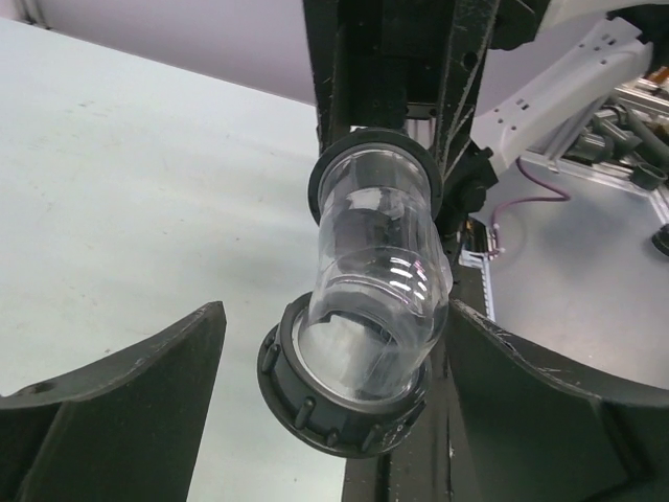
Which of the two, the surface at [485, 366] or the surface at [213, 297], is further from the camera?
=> the surface at [213, 297]
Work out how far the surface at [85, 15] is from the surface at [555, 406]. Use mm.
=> 923 mm
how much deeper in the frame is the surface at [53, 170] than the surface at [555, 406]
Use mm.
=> 437 mm
